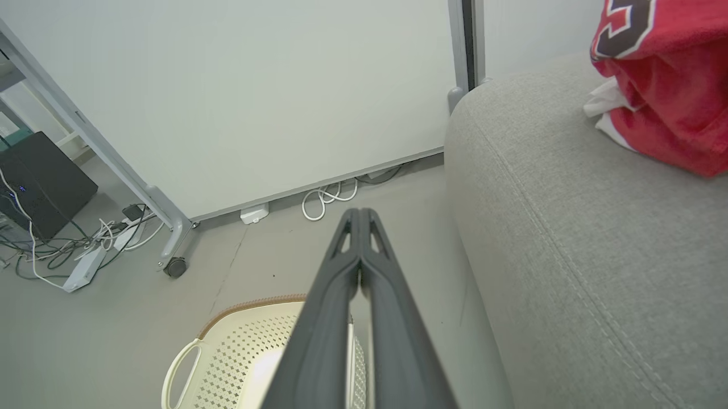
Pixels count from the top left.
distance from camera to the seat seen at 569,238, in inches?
8.3 inches
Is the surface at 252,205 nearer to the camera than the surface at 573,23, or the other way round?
the surface at 573,23
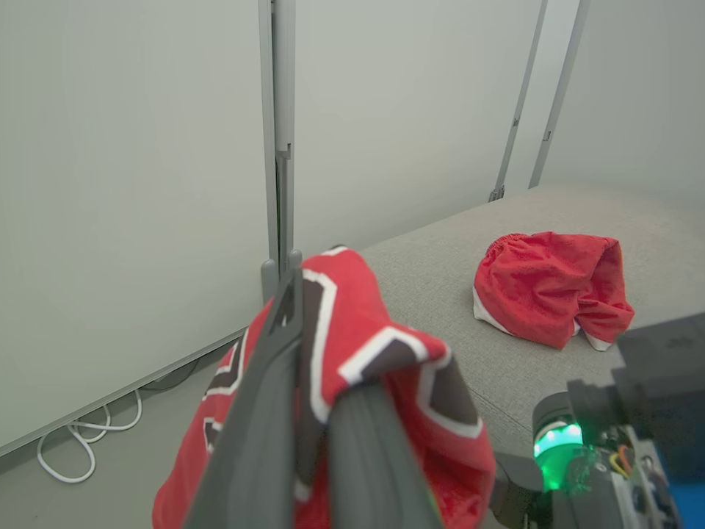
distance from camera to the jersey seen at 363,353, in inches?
2.6 inches
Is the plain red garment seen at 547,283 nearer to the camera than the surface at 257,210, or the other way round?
the plain red garment seen at 547,283
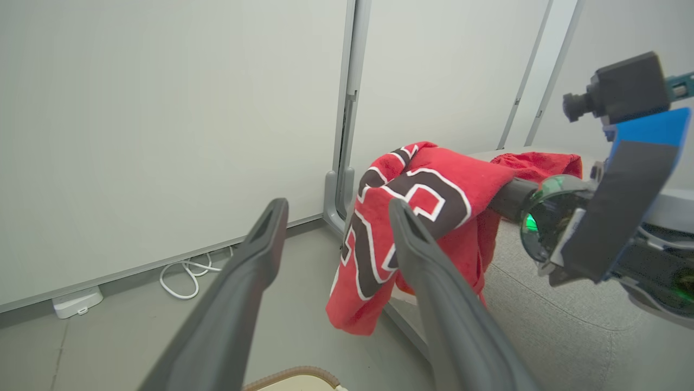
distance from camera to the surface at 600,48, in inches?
39.9 inches
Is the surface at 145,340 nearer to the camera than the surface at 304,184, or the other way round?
the surface at 145,340
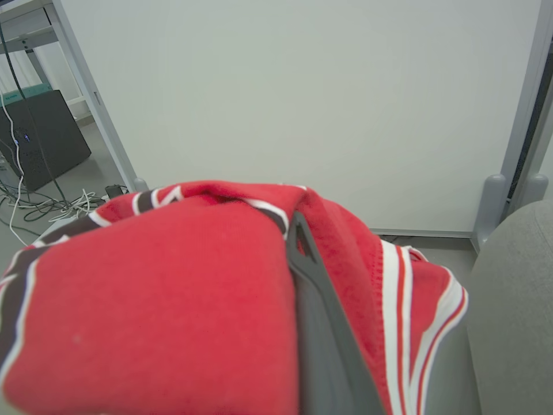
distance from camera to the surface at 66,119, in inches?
70.4 inches
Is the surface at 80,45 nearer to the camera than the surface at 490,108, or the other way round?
the surface at 490,108
